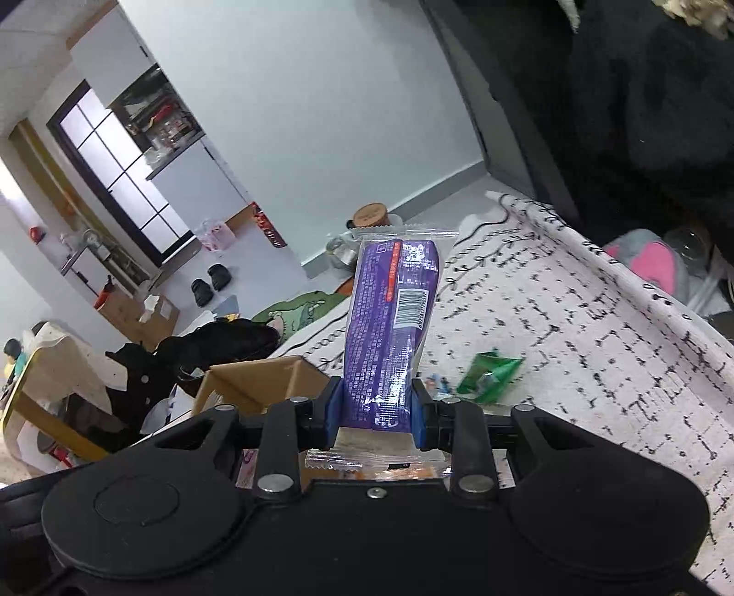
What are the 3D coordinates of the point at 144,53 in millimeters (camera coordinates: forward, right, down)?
(1472, -1616, -1715)

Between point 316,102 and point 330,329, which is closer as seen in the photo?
point 330,329

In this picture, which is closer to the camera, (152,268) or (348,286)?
(348,286)

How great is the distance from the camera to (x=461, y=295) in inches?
14.54

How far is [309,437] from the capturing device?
0.091m

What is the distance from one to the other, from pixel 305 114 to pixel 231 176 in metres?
1.339

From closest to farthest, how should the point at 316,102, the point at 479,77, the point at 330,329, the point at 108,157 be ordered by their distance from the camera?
the point at 330,329, the point at 479,77, the point at 316,102, the point at 108,157

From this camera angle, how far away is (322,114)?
108.4 cm

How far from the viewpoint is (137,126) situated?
2003 millimetres

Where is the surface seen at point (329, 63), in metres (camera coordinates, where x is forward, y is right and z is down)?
(0.969, -0.165, -0.823)

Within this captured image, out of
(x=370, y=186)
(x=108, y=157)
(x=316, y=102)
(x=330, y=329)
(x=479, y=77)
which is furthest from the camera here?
(x=108, y=157)

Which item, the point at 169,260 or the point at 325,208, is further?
the point at 169,260

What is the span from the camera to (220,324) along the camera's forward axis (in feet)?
3.730

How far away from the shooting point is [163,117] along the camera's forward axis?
6.607 ft

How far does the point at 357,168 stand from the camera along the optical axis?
1.243 m

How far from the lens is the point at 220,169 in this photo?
208.5cm

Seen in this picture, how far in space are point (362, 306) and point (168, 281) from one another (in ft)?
9.378

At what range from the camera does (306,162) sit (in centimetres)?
117.5

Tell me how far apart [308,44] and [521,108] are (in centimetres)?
102.2

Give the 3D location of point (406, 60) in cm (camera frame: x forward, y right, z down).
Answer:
(102.3, 10.7, -87.5)

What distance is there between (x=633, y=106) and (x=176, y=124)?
105.12 inches

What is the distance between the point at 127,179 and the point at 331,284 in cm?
241.7

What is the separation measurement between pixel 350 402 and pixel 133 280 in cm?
325.5
